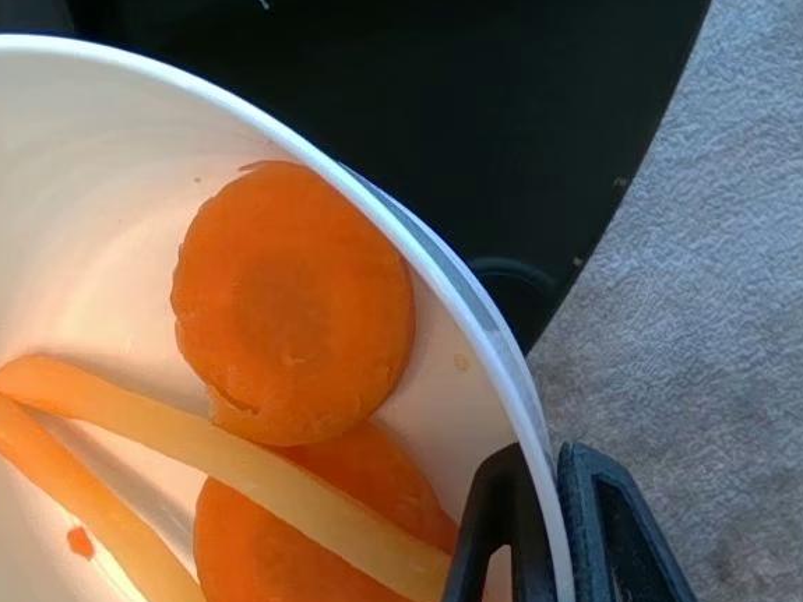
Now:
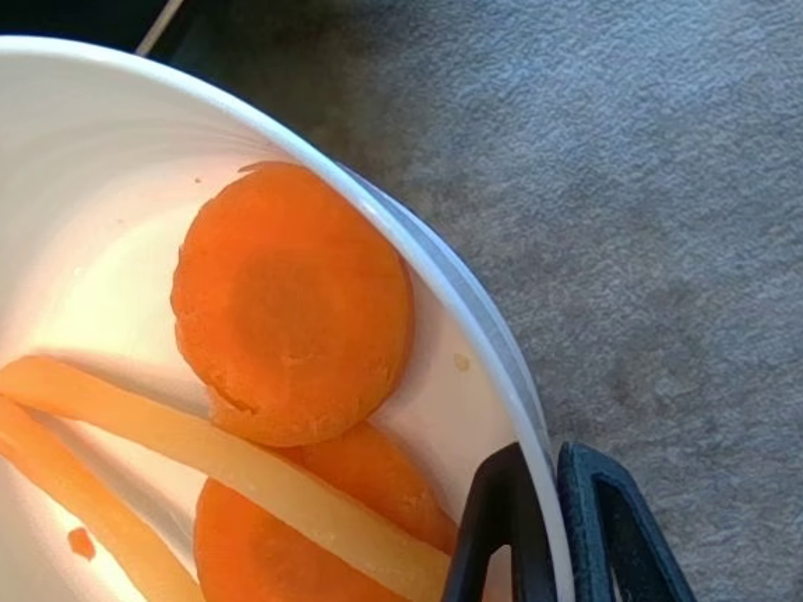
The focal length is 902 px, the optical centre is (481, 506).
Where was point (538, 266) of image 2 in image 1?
[643, 451]
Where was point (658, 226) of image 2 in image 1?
[764, 416]
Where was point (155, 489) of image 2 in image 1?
moved
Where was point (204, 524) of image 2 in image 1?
moved
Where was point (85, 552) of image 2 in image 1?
moved
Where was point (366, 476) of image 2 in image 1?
moved
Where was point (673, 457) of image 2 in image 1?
out of view
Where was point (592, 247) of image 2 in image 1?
[698, 435]
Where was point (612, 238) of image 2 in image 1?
[718, 426]
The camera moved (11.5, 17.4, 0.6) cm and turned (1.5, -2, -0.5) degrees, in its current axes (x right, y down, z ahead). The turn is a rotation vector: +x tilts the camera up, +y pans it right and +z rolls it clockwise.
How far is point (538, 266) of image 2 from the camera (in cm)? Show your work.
In image 1: (643, 451)
Lens distortion: small
Corrected for the turn = (643, 451) rotated by (-1.5, 2, 0.5) degrees = (676, 476)
Shift in y = 476 - 266 = 210 px
Pixels from centre = 476 - 506 = -30 px
Depth = (focal length · move down - pixels from centre · move ahead) / shift = (902 · 17.4 - (-30) · 0.6) / 210 = (15694.8 - (-18)) / 210 = 15712.8 / 210 = 74.8 cm
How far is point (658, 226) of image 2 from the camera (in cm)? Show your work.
In image 1: (764, 416)
Lens distortion: small
Corrected for the turn = (764, 416) rotated by (-1.5, 2, 0.5) degrees = (799, 442)
Shift in y = 442 - 226 = 216 px
Pixels from centre = 442 - 506 = -64 px
Depth = (focal length · move down - pixels from centre · move ahead) / shift = (902 · 17.4 - (-64) · 0.6) / 216 = (15694.8 - (-38.4)) / 216 = 15733.2 / 216 = 72.8 cm
